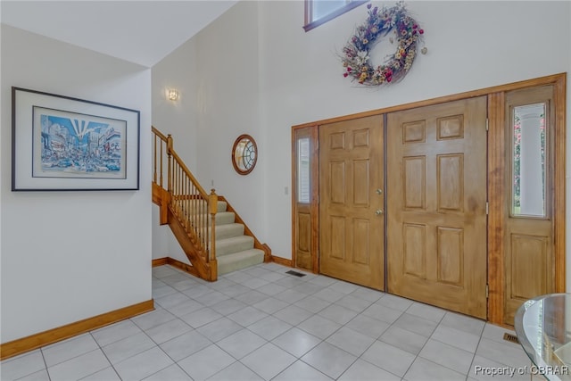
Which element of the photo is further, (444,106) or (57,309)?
(444,106)

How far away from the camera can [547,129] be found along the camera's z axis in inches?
86.0

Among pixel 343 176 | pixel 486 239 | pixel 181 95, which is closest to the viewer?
pixel 486 239

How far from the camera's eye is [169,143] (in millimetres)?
3910

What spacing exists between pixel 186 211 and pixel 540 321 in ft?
12.3

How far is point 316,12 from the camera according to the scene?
3822 mm

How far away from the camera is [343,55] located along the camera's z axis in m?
3.40

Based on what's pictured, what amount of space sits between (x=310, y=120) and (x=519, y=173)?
2.36 m

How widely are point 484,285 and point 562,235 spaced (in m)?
0.74

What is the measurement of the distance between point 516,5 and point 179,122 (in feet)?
17.1

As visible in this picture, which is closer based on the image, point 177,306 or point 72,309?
point 72,309

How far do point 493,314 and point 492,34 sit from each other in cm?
250

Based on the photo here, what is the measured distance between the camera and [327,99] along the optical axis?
360 centimetres

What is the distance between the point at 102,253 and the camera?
241 cm

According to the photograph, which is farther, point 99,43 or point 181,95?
point 181,95

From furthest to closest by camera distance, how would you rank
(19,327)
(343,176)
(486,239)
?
(343,176)
(486,239)
(19,327)

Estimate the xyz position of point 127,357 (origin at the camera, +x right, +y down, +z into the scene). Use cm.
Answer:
(-115, 121, 197)

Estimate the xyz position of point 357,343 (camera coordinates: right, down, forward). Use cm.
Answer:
(57, 122, 216)

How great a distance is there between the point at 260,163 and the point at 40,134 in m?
2.83

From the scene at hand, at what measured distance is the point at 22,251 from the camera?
2.03 meters

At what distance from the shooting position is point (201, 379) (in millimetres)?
1745

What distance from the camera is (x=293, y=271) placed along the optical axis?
394cm

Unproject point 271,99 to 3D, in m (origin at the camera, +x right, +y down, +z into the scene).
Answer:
(-0.22, -1.45, 4.32)
